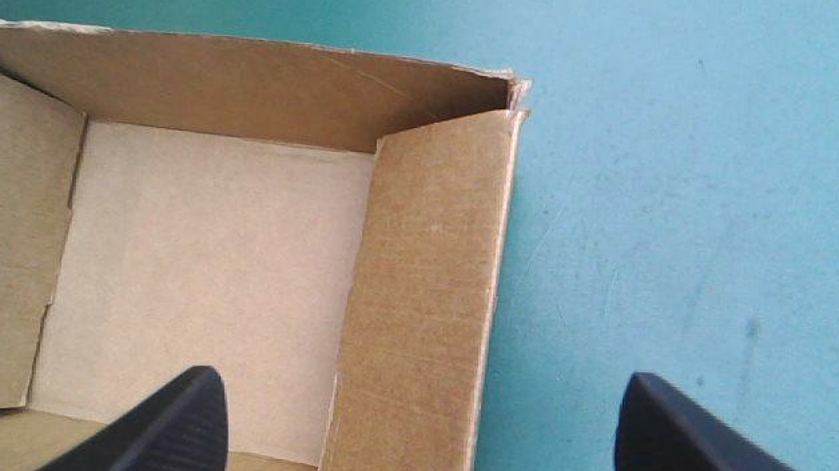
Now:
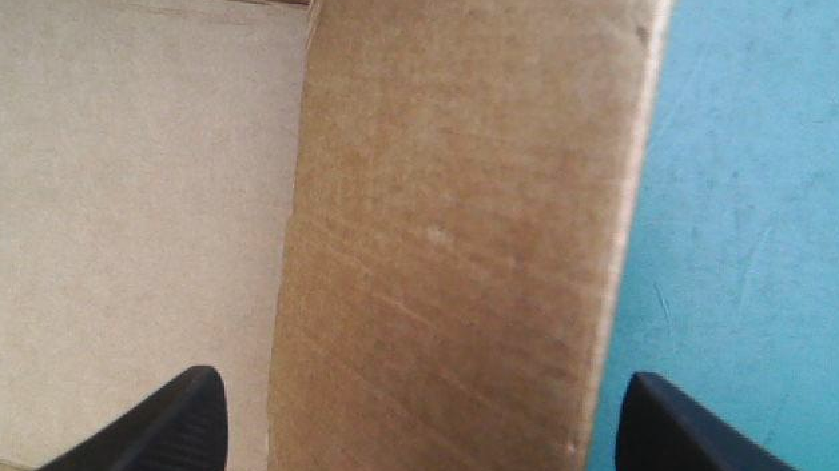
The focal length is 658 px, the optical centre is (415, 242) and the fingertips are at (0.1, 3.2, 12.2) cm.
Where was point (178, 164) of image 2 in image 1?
[284, 237]
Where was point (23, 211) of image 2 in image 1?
[186, 265]
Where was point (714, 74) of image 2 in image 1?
[580, 190]
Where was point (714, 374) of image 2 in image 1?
[593, 357]
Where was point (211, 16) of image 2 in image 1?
[314, 158]
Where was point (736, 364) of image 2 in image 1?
[606, 353]
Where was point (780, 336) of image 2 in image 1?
[628, 335]
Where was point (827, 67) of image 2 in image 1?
[638, 187]
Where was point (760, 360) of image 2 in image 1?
[619, 350]
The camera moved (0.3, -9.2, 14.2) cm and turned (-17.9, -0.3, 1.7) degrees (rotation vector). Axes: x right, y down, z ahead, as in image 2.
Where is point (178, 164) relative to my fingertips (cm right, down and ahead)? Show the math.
Same point in image 1: (284, 237)
Lens distortion: small
With the camera's turn undone = (284, 237) rotated by (17.9, 0.3, -1.7) degrees = (278, 28)
Shift in y = 28 - 164 = -136 px
Pixels from centre = 28 - 242 = -214 px
Depth = (focal length × move down - pixels from centre × move ahead) / shift = (658 × (-9.2) - (-214) × 14.2) / (-136) = (-6053.6 - (-3038.8)) / (-136) = -3014.8 / (-136) = 22.2 cm
Right of the camera = (x - centre x) × depth / focal length = (178 - 415) × 22.2 / 658 = -8.0 cm
Down from the camera = (y - centre y) × depth / focal length = (164 - 242) × 22.2 / 658 = -2.6 cm
From the fingertips = (right, down, depth) - fingertips = (-8.0, -2.6, 22.2) - (0.1, 3.2, 12.2) = (-8.1, -5.8, 10.0) cm
Between the fingers? no
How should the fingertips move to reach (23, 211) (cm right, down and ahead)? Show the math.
Same point in image 1: (186, 265)
Lens distortion: small
With the camera's turn undone = (186, 265) rotated by (17.9, 0.3, -1.7) degrees = (179, 62)
Shift in x = 179 - 23 = 156 px
Pixels from centre = 179 - 415 = -236 px
Depth = (focal length × move right - pixels from centre × move ahead) / shift = (658 × 0.3 - (-236) × 14.2) / 156 = (197.4 - (-3351.2)) / 156 = 3548.6 / 156 = 22.7 cm
Right of the camera ≈ -13.3 cm
Down from the camera ≈ -1.1 cm
From the fingertips = (right, down, depth) - fingertips = (-13.3, -1.1, 22.7) - (0.1, 3.2, 12.2) = (-13.4, -4.3, 10.5) cm
Between the fingers? no
